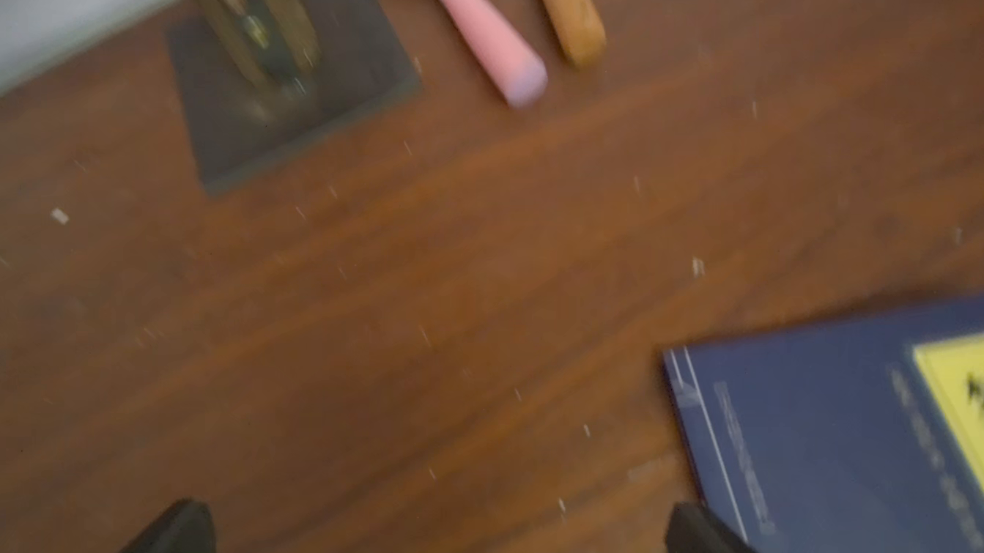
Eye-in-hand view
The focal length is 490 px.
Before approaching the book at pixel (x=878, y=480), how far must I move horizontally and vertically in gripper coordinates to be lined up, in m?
Right by 0.164m, down by 0.076m.

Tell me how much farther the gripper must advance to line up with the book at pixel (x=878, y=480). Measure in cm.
~6.1cm.

